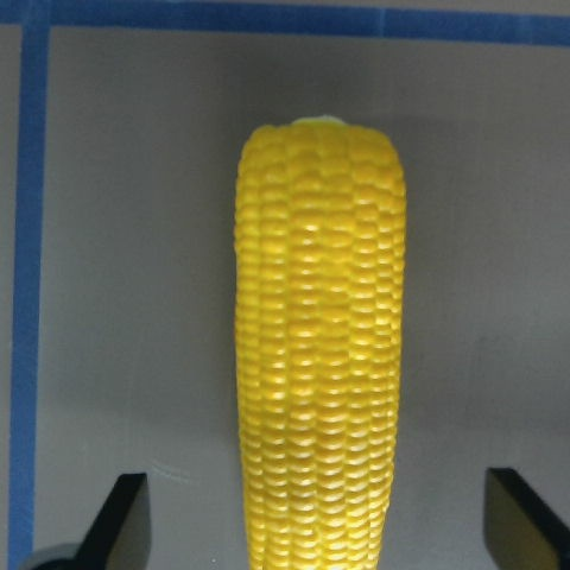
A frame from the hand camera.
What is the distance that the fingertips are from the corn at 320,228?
The fingertips are 3.0 inches from the corn at 320,228.

